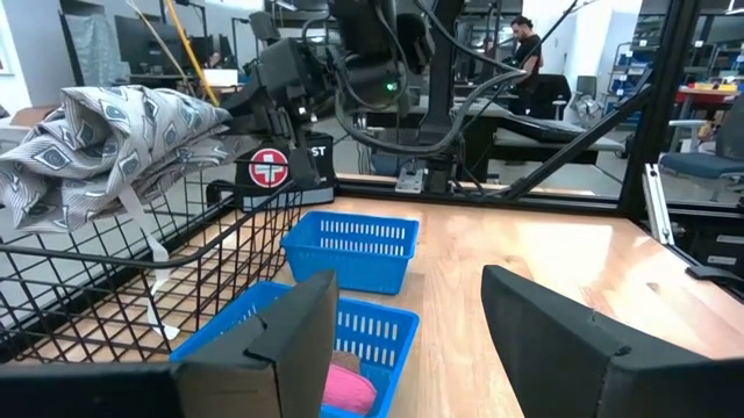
Which way should someone move the grey-blue patterned cloth seen at column 124, row 137 so it appears centred left-to-right in the photo, with the camera unchanged? Format: JSON -> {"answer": "right"}
Keeping the blue basket seen at column 323, row 233 where it is, which way must the grey-blue patterned cloth seen at column 124, row 137 be moved to reach it, right or left? Format: JSON -> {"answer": "right"}
With the grey-blue patterned cloth seen at column 124, row 137 as the destination, does the blue basket seen at column 323, row 233 travel closer to the camera or farther from the camera? Format: JSON -> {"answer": "closer"}
